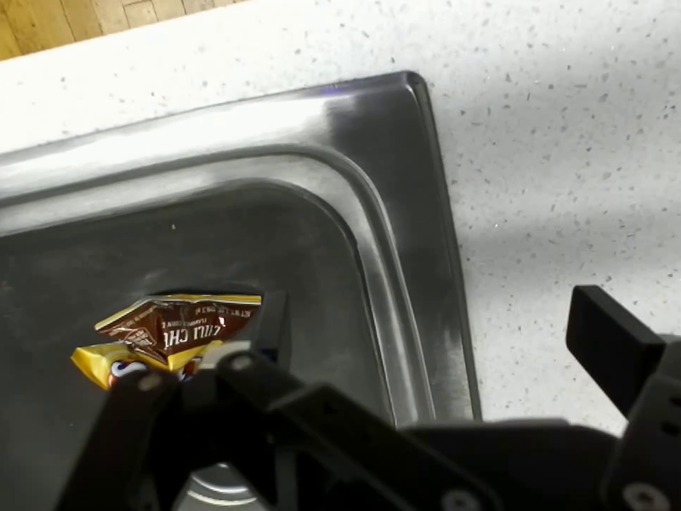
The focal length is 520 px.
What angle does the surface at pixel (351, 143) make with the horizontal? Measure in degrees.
~2 degrees
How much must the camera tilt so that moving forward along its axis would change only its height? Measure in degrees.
~23 degrees
